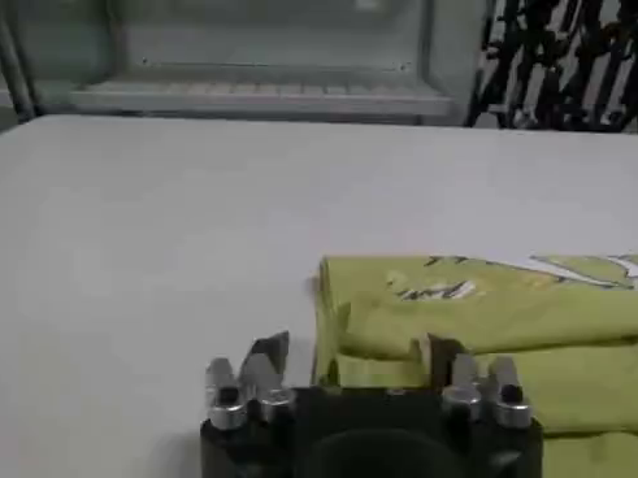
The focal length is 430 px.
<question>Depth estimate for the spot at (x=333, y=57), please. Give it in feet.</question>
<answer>4.3</answer>
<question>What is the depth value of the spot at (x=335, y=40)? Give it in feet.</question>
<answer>4.3</answer>
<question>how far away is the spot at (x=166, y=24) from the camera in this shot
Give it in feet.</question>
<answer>4.1</answer>
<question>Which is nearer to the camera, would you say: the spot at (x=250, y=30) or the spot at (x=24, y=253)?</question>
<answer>spot at (x=24, y=253)</answer>
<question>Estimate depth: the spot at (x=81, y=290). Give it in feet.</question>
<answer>0.8</answer>
